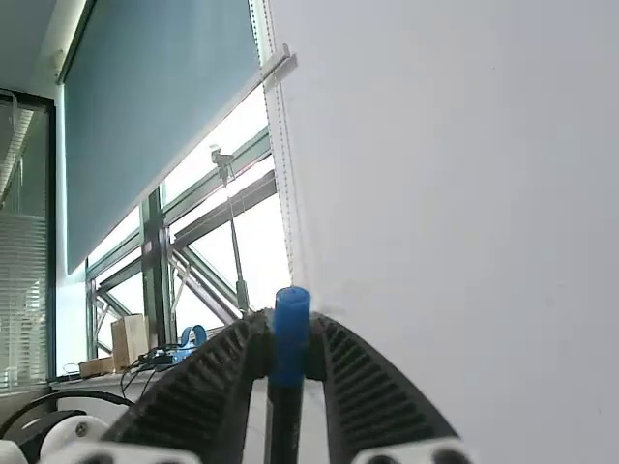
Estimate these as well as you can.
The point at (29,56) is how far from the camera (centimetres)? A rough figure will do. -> around 273 cm
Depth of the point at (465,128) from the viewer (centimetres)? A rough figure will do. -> around 52 cm
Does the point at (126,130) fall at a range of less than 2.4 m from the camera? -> yes
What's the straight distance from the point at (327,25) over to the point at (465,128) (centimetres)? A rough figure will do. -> around 31 cm
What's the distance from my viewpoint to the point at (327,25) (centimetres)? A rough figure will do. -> around 69 cm
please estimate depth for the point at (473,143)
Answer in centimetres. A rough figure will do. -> around 51 cm
